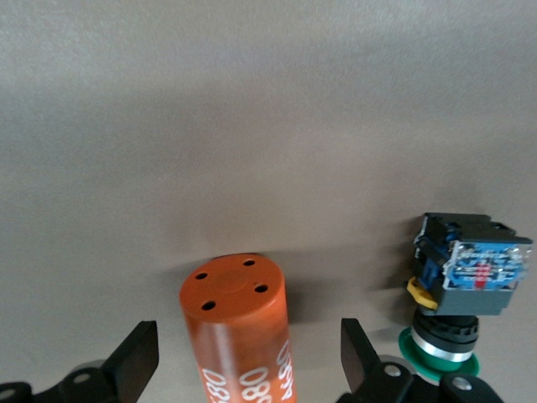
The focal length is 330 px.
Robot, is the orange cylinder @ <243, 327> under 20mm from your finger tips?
nope
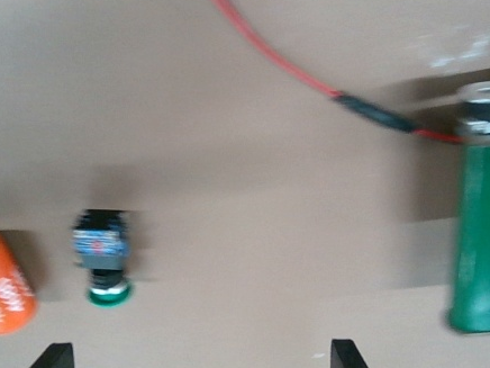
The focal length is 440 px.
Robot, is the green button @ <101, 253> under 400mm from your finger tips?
yep
